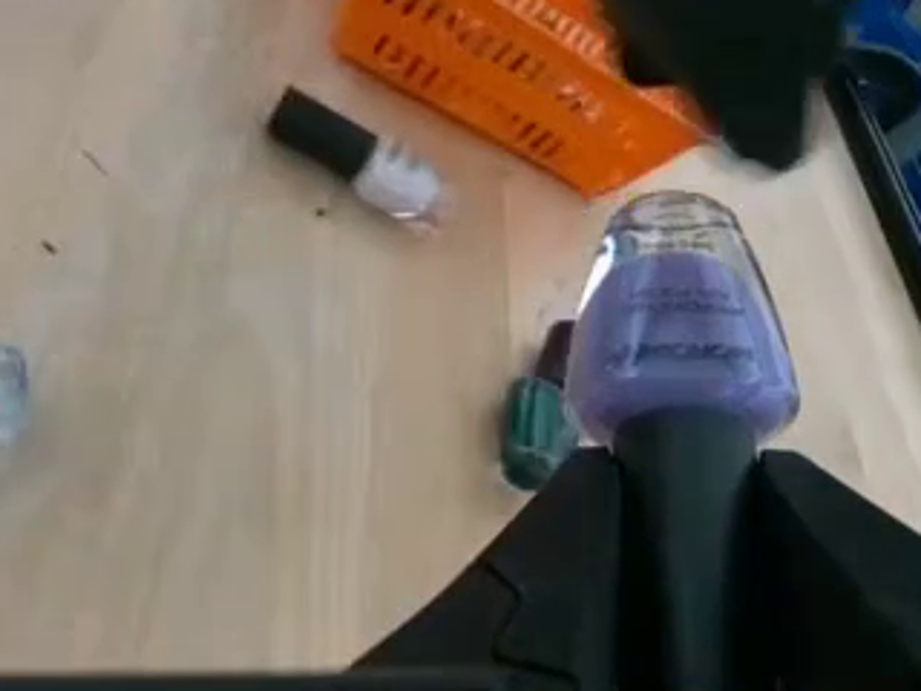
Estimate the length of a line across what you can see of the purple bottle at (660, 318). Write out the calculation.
Real span ≈ 2.2 cm
Opposite edges: (581, 320), (776, 316)
Span in pixels = √((776 − 581)² + (320 − 316)²) = 195 px
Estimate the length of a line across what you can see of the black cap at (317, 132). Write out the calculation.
Real span ≈ 3.0 cm
Opposite edges: (278, 109), (368, 161)
Span in pixels = √((368 − 278)² + (161 − 109)²) = 104 px
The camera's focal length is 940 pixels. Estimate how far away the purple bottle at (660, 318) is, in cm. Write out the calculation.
Depth = focal length × real span ÷ span in pixels = 940 × 2.2 ÷ 195 = 10.6 cm
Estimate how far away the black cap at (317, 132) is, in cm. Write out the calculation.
Depth = focal length × real span ÷ span in pixels = 940 × 3.0 ÷ 104 = 27.1 cm
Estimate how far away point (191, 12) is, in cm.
29.2
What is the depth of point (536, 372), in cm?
28.9
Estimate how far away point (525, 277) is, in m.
0.33
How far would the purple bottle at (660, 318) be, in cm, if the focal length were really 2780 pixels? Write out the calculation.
Depth = focal length × real span ÷ span in pixels = 2780 × 2.2 ÷ 195 = 31.4 cm
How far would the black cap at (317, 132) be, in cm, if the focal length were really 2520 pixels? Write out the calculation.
Depth = focal length × real span ÷ span in pixels = 2520 × 3.0 ÷ 104 = 72.7 cm
